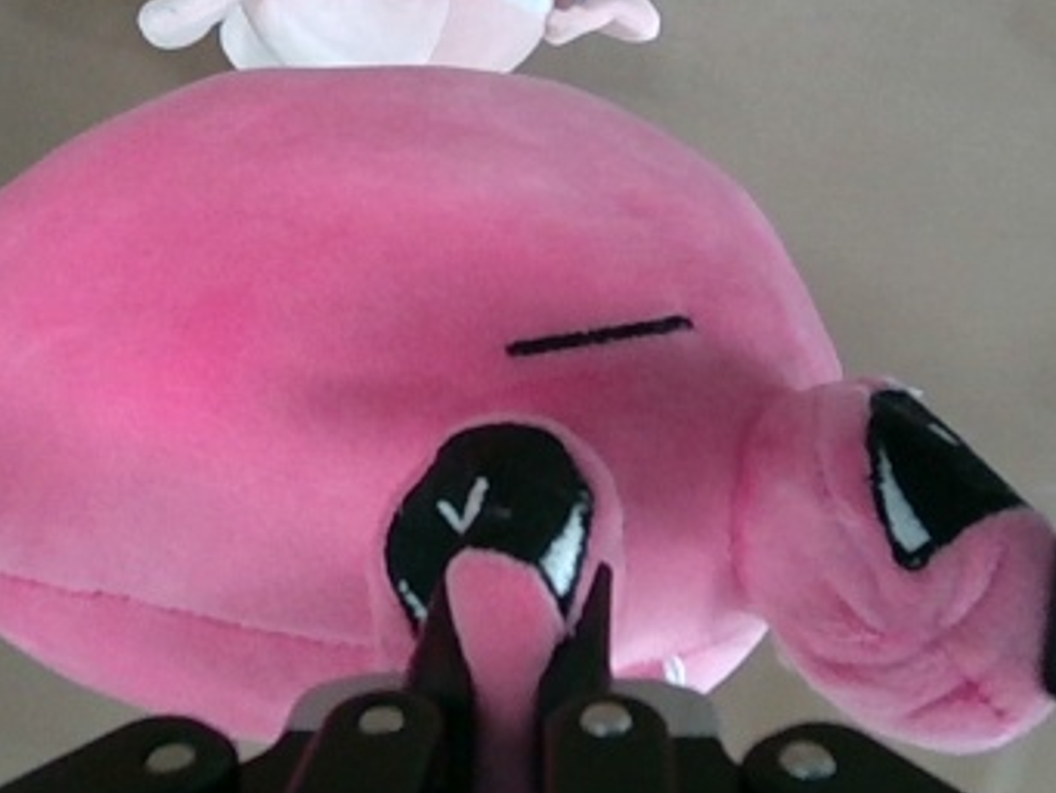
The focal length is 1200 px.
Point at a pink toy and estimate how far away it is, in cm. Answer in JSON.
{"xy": [311, 351], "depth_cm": 18.5}
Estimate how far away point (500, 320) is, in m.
0.189
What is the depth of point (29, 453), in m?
0.181
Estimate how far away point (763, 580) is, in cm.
18.4
